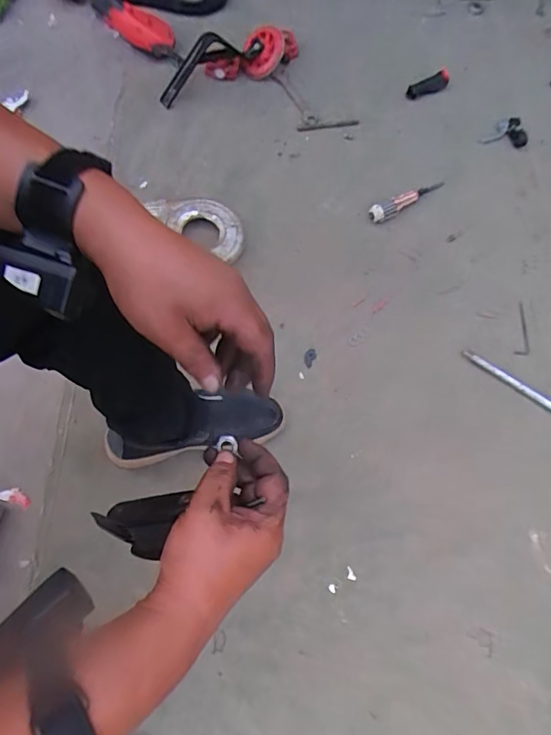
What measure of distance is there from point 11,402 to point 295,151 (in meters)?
0.717

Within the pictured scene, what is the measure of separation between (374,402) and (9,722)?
0.664m

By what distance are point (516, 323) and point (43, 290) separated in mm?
791

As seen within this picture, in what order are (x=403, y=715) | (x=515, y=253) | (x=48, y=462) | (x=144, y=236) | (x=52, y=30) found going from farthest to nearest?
(x=52, y=30), (x=515, y=253), (x=48, y=462), (x=403, y=715), (x=144, y=236)

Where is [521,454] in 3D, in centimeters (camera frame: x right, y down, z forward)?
(39.6, 14.0, 79.9)

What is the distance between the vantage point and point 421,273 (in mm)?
904

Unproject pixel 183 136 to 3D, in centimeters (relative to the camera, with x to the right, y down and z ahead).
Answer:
(-19.8, -49.7, 107.1)

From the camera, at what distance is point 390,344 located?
873 millimetres

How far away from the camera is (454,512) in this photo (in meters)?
0.759

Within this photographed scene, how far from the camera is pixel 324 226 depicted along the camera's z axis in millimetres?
967

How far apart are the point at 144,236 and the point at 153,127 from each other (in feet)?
2.989

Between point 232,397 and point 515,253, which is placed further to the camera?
point 515,253

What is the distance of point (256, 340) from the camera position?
33.9cm

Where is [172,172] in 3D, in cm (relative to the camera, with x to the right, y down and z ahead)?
(-22.6, -42.6, 108.5)

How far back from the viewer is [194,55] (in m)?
1.070

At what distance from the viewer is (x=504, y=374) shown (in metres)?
0.845

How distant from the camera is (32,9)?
3.787 feet

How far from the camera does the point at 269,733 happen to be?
61.7 cm

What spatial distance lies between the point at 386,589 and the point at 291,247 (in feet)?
1.981

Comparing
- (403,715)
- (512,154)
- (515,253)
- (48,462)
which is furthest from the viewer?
(512,154)

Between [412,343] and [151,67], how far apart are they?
84.9 cm

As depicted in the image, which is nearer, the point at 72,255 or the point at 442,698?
the point at 72,255

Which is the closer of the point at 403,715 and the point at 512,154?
the point at 403,715
